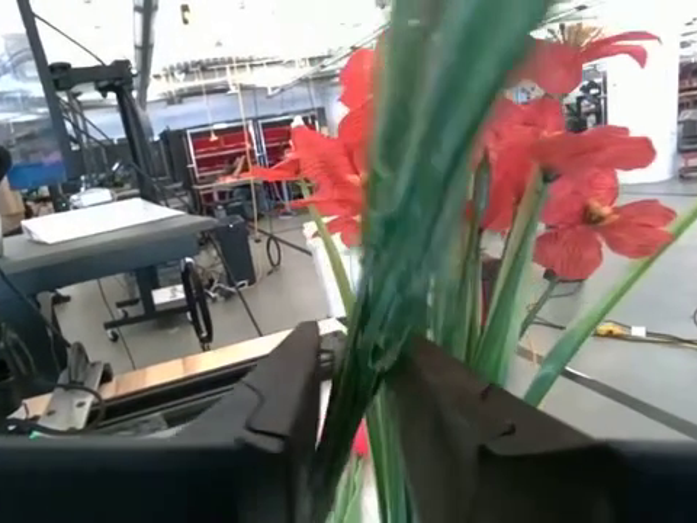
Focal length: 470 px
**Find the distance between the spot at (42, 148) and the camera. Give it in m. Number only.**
0.74

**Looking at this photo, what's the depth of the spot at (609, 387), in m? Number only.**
1.92

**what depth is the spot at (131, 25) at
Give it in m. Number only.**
3.57

